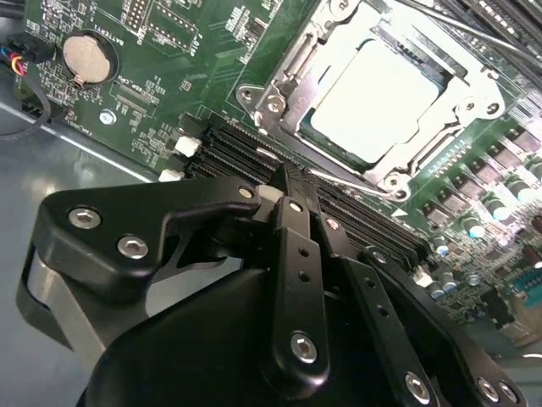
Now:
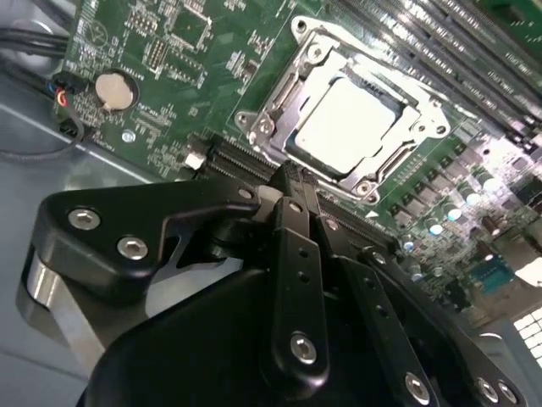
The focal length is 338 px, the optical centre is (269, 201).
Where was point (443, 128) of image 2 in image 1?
[496, 106]
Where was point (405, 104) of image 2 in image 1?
[451, 75]
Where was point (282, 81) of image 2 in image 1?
[296, 45]
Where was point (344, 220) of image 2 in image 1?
[366, 220]
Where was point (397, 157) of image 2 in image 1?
[437, 143]
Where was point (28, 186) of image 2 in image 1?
out of view
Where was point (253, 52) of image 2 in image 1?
[260, 8]
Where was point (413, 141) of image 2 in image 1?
[458, 123]
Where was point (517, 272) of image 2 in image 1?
out of view
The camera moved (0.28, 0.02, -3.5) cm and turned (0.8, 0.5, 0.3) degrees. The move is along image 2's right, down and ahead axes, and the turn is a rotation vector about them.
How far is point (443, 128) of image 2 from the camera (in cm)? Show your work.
Match in image 1: (496, 106)
Lens distortion: small
Without the rotation = (496, 106) rotated by (-0.8, -0.5, -0.3) degrees = (490, 110)
Disparity in x = 490 - 443 = 47 px
Pixels from centre = 490 - 269 = 221 px
Depth = (focal length · move right - pixels from centre · move ahead) / disparity = (338 · 0.28 - 221 · (-3.5)) / 47 = (94.64 - (-773.5)) / 47 = 868.14 / 47 = 18.5 cm
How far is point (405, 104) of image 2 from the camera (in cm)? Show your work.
Match in image 1: (451, 75)
Lens distortion: small
Without the rotation = (451, 75) rotated by (-0.8, -0.5, -0.3) degrees = (446, 80)
Disparity in x = 446 - 405 = 41 px
Pixels from centre = 446 - 269 = 177 px
Depth = (focal length · move right - pixels from centre · move ahead) / disparity = (338 · 0.28 - 177 · (-3.5)) / 41 = (94.64 - (-619.5)) / 41 = 714.14 / 41 = 17.4 cm
